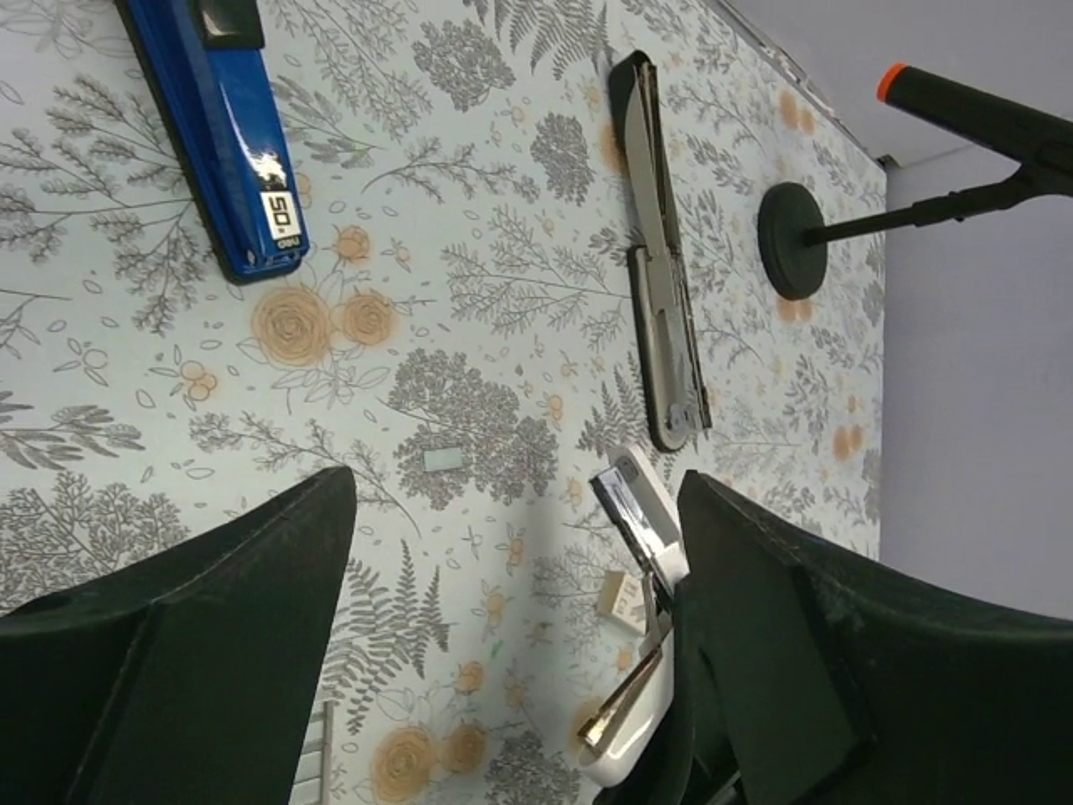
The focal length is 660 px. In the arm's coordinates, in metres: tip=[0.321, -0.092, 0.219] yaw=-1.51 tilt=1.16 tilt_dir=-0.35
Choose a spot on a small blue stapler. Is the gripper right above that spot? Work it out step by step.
Small blue stapler: at (195, 46)
Where the gripper would land: (221, 485)
Gap right in the picture ~ -0.037 m
Gap up in the picture ~ 0.171 m
Picture right, in the arm's axes = (cos(yaw), sin(yaw)) = (cos(-1.51), sin(-1.51)) = (0.061, -0.998)
Picture up, in the arm's axes = (-sin(yaw), cos(yaw)) = (0.998, 0.061)
Move = gap right * picture right + gap up * picture up = -0.037 * (0.061, -0.998) + 0.171 * (0.998, 0.061) = (0.168, 0.047) m
Goal = tip + move = (0.321, -0.092) + (0.168, 0.047) = (0.489, -0.045) m
Distance to move = sqrt(0.168**2 + 0.047**2) = 0.174 m
Lined up (within 0.02 m)? 0.174 >= 0.02, so no
